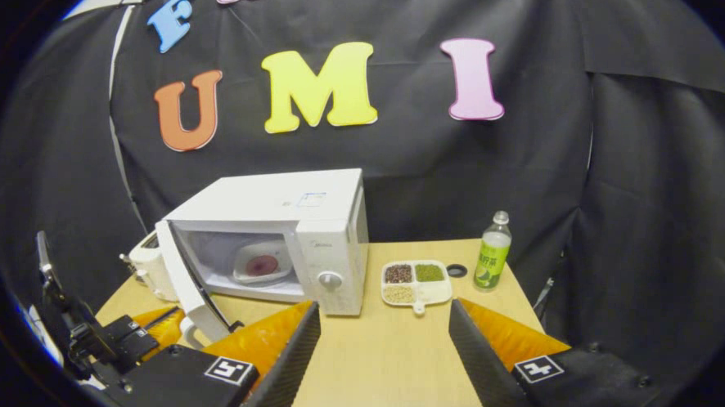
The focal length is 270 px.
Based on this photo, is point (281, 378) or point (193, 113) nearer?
point (281, 378)

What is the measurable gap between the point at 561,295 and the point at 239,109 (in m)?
1.532

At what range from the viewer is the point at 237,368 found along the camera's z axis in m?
0.067

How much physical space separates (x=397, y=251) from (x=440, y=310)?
0.273 metres

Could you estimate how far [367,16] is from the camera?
0.620m

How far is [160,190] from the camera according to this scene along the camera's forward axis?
0.872m

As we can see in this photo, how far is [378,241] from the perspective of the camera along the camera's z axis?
2.993 feet

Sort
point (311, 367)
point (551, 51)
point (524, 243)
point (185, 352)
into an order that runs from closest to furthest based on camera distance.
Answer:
point (185, 352) < point (311, 367) < point (551, 51) < point (524, 243)

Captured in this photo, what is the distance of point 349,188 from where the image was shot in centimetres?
56.2

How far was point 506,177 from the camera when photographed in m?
0.769

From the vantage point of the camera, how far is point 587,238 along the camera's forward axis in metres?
0.698

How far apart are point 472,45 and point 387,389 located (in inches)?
39.35

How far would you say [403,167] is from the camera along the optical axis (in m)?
0.801

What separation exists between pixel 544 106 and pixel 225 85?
3.479 feet

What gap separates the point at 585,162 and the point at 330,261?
3.122ft

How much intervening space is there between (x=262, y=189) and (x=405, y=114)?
475mm

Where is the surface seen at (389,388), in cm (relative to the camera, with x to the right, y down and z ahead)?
(3.8, 35.1, 33.0)

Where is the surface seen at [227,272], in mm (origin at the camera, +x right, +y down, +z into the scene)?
(-358, 204, 600)

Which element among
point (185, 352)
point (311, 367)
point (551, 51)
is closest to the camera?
point (185, 352)

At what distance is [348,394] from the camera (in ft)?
1.066

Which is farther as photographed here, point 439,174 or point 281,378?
point 439,174

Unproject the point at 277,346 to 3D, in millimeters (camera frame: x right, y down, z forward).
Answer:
(-38, 71, 95)

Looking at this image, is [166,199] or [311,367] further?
[166,199]
